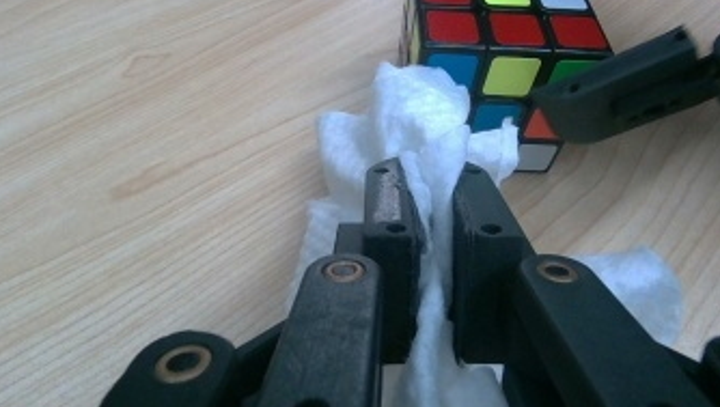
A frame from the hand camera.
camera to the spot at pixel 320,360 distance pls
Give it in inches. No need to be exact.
2 inches
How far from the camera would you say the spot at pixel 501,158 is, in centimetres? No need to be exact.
10 centimetres
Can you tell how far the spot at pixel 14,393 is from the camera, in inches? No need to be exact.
5 inches
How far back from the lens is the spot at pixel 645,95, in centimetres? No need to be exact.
12 centimetres
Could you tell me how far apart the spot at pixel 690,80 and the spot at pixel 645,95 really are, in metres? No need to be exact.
0.01 metres
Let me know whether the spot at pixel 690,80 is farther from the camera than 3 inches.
yes
